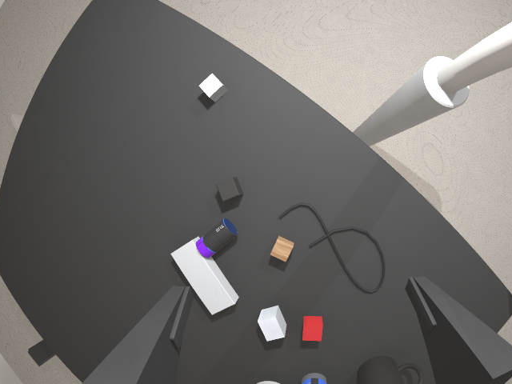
- the cube at (282, 249) distance along gripper axis: 22.3 cm
- the box at (205, 278) approach depth from the fingertips: 21.3 cm
- offset from gripper axis to the block at (213, 87): left by 10.7 cm and up by 6.7 cm
- hand move to the cube at (312, 328): right by 4.1 cm, down by 26.9 cm and forward by 16.2 cm
- TCP correction for the block at (272, 323): left by 2.2 cm and down by 25.7 cm
